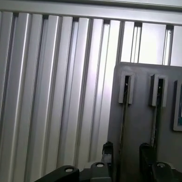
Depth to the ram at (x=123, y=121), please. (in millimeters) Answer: About 213 mm.
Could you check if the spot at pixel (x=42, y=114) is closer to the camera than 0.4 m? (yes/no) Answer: yes
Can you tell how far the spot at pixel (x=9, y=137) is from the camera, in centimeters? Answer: About 24.4 cm.
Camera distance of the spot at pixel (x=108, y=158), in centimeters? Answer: The depth is 12.3 cm.
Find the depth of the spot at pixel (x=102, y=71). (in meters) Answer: It's 0.232 m away.
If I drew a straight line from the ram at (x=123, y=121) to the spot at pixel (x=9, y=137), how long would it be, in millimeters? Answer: Estimated: 148 mm.
